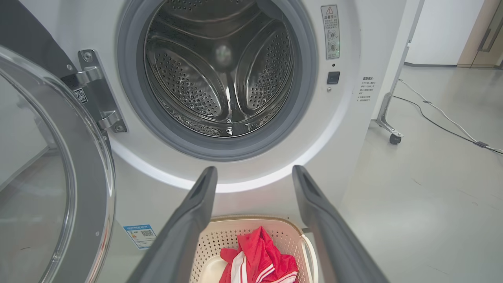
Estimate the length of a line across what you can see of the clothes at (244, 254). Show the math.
Physical size ≈ 16.3 cm
Edges: (220, 254), (290, 254)
Size in pixels = 290 - 220 = 70 px
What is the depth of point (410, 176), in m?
0.748
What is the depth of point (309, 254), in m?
0.384
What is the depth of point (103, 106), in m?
0.289
